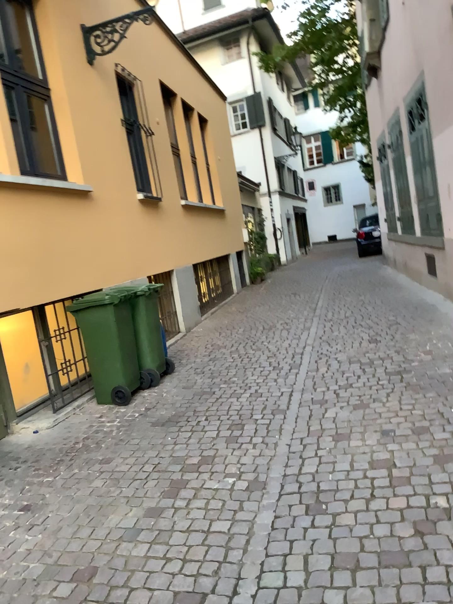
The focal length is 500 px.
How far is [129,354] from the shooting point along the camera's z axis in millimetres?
4688

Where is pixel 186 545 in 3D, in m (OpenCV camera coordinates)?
(-0.18, 1.18, 2.38)

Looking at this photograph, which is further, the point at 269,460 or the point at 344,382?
the point at 344,382

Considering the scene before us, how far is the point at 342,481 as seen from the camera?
271 cm

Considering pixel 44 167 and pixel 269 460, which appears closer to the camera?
pixel 269 460

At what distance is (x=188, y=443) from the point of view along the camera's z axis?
3.53 meters

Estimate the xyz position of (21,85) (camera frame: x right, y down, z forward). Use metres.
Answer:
(-1.78, -1.83, 4.39)

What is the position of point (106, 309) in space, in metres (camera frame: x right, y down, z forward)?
(-1.10, 0.13, 4.63)

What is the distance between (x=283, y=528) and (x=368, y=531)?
39 centimetres

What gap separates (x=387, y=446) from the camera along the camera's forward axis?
3.01 meters

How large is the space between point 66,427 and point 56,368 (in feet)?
2.06

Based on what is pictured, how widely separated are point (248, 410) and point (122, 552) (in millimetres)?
1816

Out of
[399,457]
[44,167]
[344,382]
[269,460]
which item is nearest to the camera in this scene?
[399,457]

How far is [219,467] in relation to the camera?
3119mm

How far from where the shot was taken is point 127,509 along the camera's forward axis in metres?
2.74

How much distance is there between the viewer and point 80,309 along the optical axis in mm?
4621

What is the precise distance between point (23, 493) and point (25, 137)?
296 centimetres

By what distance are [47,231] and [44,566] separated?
2923mm

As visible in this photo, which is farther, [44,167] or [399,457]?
[44,167]

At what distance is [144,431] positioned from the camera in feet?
12.6

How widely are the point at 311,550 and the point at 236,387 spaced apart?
2.49 metres

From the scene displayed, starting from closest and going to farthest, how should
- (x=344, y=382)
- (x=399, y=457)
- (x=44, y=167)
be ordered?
1. (x=399, y=457)
2. (x=344, y=382)
3. (x=44, y=167)

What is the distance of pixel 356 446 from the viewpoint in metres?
3.10
